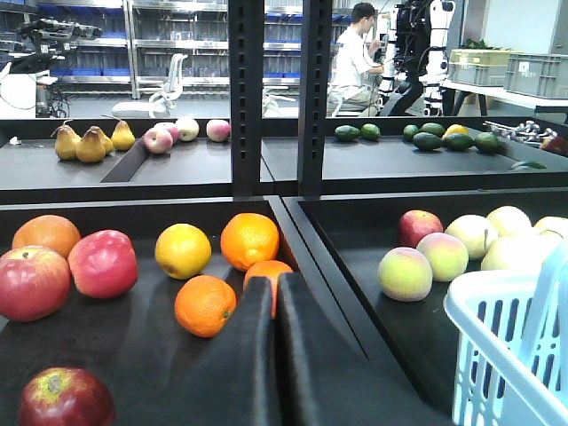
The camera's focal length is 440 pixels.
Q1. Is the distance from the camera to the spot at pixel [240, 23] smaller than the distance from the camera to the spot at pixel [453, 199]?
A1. yep

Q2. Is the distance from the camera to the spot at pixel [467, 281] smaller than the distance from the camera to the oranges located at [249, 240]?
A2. yep

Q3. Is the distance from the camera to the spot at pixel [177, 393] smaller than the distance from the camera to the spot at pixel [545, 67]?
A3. yep

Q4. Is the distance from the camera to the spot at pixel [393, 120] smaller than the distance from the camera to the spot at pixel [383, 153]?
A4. nope

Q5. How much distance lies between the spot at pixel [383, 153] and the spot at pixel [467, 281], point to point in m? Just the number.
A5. 1.061

